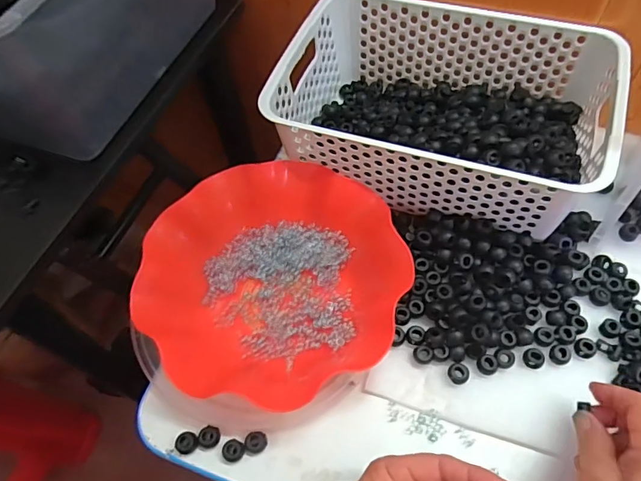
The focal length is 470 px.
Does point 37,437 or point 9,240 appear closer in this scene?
point 9,240

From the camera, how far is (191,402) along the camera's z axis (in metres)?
0.40

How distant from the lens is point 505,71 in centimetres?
51.9

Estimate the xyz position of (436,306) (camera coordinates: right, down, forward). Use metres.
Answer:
(0.105, 0.060, 0.413)

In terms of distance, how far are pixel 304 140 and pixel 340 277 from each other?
0.14m

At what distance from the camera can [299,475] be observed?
372 mm

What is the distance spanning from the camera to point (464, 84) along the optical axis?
0.55 m

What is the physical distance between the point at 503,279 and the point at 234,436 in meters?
0.27

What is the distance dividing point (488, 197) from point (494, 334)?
0.12 metres

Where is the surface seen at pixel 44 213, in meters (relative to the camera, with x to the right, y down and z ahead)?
(-0.227, -0.021, 0.400)

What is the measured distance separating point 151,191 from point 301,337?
303mm

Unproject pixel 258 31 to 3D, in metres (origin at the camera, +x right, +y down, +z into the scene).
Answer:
(-0.074, -0.253, 0.590)

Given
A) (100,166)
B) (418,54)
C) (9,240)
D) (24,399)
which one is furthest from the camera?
(24,399)

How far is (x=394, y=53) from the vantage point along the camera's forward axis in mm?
553

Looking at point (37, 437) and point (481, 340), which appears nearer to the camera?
point (481, 340)

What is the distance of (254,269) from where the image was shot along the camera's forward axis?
46.0 cm

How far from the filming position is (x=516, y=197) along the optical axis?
39.6cm

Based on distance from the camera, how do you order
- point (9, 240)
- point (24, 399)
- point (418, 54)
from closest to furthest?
1. point (9, 240)
2. point (418, 54)
3. point (24, 399)

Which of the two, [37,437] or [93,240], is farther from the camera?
[37,437]

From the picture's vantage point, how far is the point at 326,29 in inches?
20.69

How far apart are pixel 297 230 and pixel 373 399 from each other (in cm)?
17.8

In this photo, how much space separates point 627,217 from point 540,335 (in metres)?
0.16

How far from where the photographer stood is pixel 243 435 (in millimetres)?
392
